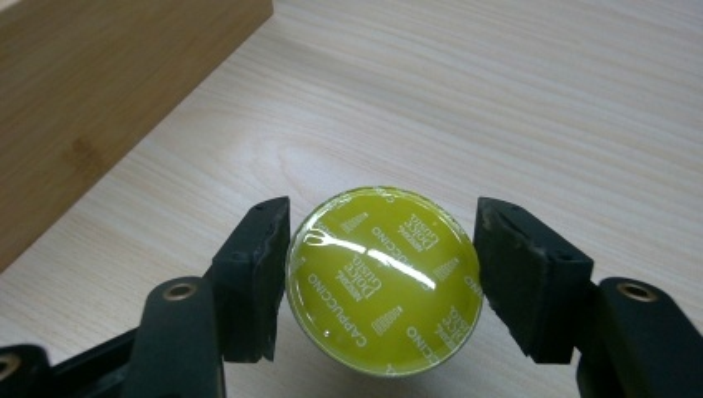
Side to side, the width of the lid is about 0.04m.
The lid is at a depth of 0.08m.
